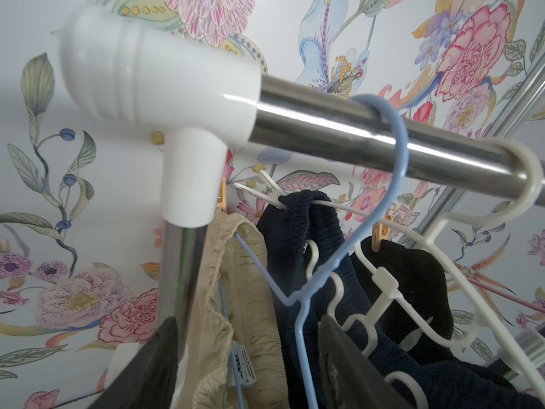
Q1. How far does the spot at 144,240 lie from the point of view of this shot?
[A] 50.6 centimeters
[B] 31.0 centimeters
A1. B

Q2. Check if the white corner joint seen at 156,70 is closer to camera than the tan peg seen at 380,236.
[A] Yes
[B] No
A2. A

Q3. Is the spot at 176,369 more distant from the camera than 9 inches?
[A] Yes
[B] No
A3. B

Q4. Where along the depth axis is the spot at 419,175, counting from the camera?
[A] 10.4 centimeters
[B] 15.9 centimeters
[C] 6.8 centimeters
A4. A

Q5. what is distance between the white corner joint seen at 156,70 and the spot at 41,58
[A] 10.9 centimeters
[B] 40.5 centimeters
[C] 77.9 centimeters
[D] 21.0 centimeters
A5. D

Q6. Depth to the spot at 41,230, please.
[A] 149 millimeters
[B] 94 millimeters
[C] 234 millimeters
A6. C

